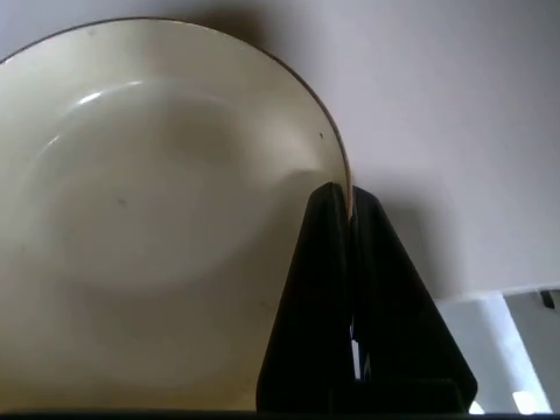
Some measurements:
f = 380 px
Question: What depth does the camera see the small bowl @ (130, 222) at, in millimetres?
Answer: 176 millimetres

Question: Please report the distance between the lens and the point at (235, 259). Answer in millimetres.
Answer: 167 millimetres

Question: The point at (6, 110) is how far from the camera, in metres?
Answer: 0.166 metres

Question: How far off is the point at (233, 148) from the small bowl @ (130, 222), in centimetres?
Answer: 5.6 centimetres

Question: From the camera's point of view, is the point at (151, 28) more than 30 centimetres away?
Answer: no

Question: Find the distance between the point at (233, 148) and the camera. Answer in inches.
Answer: 6.9 inches

